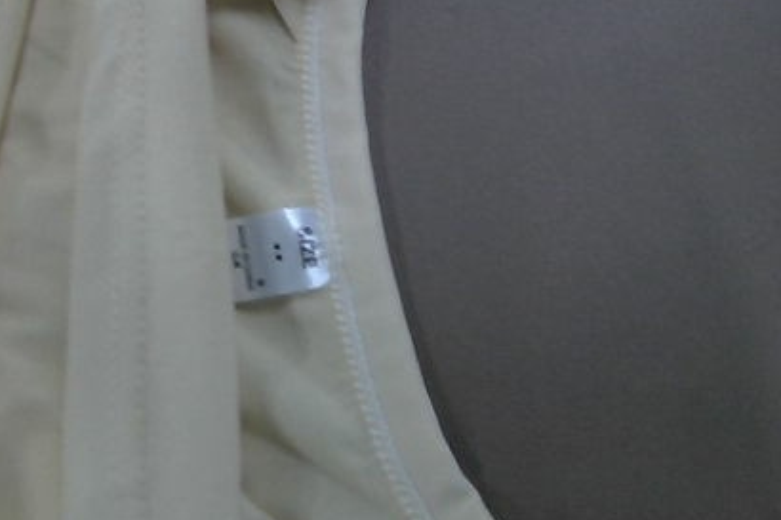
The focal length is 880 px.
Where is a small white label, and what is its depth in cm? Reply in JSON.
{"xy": [279, 258], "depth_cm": 21.8}
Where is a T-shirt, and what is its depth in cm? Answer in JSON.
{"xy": [67, 359], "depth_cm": 19.4}
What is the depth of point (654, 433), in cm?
20.3
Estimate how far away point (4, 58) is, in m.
0.23
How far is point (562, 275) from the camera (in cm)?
21.4
